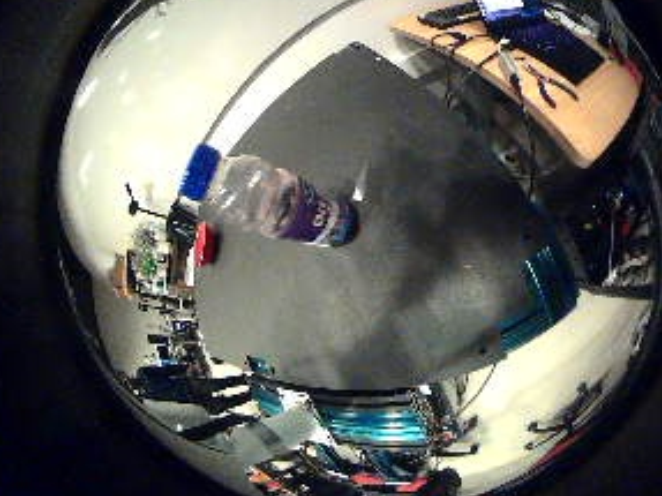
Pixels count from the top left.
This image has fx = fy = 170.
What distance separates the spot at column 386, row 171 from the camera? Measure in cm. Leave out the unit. 22.1
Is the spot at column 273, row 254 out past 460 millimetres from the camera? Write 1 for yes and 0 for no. 0
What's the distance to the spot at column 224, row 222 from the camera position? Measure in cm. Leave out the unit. 54.7
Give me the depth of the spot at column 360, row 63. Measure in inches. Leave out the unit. 11.4
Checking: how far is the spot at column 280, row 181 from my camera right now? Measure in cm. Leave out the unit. 13.2
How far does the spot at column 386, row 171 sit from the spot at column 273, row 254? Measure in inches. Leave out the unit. 10.2
